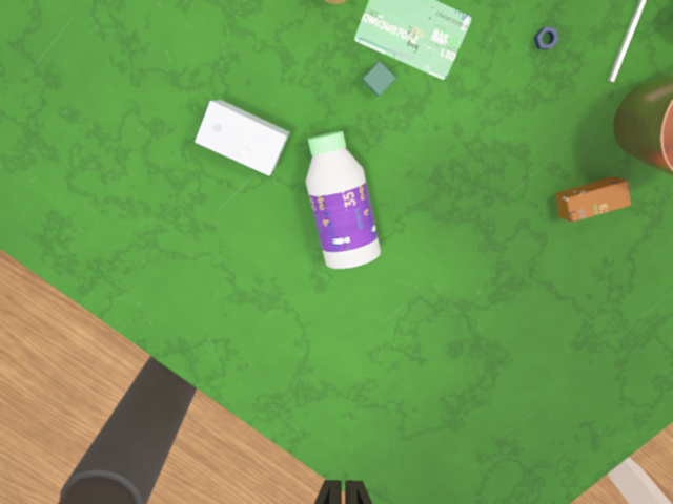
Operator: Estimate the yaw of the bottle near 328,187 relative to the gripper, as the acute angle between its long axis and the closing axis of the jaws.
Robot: 77°
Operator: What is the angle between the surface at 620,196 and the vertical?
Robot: 90°
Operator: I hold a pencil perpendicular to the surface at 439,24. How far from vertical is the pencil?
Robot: 0°
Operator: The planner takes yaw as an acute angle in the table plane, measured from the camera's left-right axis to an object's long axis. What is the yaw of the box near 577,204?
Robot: 16°
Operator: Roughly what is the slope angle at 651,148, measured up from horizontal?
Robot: 85°
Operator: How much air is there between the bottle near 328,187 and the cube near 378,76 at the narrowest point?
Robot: 1.7in
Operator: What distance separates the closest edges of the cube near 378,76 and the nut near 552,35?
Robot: 4.9in
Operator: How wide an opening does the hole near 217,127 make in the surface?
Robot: 0.3in
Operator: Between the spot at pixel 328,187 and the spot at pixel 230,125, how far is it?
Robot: 3.6in
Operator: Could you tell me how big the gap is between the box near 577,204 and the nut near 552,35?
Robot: 5.0in
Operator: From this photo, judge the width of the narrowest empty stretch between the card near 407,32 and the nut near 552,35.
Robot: 2.2in
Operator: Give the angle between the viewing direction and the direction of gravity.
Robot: 18°
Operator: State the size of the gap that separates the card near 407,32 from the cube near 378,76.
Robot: 0.3in
